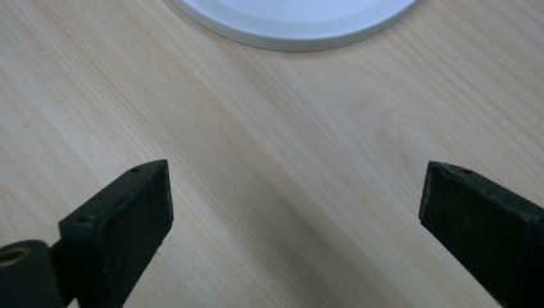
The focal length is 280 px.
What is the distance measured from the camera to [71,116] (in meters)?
0.16

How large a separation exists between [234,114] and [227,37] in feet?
0.16

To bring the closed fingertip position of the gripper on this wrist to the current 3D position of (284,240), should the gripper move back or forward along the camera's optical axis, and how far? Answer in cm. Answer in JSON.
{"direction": "forward", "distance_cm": 3.8}

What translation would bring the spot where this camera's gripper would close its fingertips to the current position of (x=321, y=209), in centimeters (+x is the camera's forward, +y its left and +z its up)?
(4.1, -1.9, -2.4)

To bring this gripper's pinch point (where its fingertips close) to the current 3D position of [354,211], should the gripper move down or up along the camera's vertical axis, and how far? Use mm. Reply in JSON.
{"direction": "down", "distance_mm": 25}

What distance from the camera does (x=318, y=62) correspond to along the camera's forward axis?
0.552 ft

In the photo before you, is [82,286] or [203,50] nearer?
[82,286]

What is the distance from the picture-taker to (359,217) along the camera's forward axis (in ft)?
0.50

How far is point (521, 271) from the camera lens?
0.06 metres

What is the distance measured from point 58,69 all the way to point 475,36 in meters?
0.26

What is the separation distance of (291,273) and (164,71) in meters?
0.14

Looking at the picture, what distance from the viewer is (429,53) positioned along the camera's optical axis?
170 millimetres

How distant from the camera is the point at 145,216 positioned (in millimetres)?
72

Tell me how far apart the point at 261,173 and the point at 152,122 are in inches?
2.73

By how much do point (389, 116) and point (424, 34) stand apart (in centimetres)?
5.9

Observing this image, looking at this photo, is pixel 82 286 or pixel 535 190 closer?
pixel 82 286

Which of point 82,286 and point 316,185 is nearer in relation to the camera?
point 82,286

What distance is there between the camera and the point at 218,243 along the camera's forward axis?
15.0 cm

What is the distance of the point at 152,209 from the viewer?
0.08m

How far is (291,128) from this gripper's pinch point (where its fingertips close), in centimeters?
5.3

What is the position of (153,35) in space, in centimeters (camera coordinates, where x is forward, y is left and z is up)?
(16.9, 7.2, 7.2)

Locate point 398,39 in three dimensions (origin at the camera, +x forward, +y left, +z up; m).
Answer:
(0.172, -0.078, 0.071)

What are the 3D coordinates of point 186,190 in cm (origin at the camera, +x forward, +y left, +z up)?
(15.4, 4.7, -2.0)

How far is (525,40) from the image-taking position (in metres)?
0.17

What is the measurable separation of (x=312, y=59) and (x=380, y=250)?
0.12 meters
